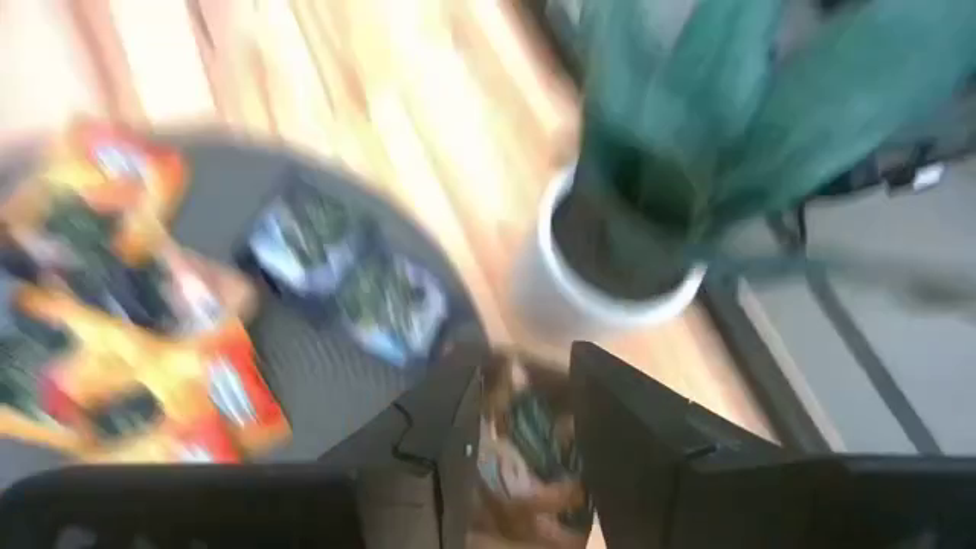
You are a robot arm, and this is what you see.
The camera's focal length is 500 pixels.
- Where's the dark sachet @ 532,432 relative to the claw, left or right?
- Pretty sure it's right.
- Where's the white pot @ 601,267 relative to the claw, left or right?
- Pretty sure it's right.
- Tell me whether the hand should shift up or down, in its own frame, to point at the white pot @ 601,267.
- Shift down.
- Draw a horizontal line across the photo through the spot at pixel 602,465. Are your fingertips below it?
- No.
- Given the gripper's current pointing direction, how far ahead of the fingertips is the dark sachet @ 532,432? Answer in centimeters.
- That'd be 8.7 centimeters.
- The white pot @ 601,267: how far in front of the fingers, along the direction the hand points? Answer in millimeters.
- That'd be 145 millimeters.
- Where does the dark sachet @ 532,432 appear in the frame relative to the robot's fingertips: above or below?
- In the frame, the dark sachet @ 532,432 is below the robot's fingertips.
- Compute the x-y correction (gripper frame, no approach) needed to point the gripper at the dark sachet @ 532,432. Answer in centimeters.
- It's 1.1 centimeters right and 8.7 centimeters down.
